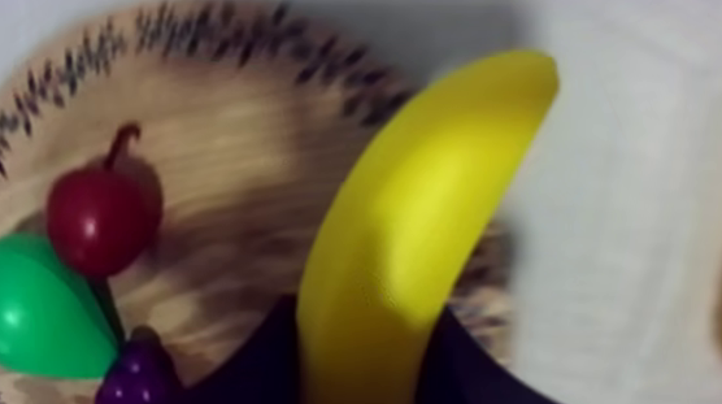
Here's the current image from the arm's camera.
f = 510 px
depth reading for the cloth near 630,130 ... 211mm.
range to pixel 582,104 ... 209mm.
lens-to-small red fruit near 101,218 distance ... 171mm.
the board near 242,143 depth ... 207mm.
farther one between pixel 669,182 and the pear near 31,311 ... Pixel 669,182.
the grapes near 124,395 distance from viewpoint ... 191mm.
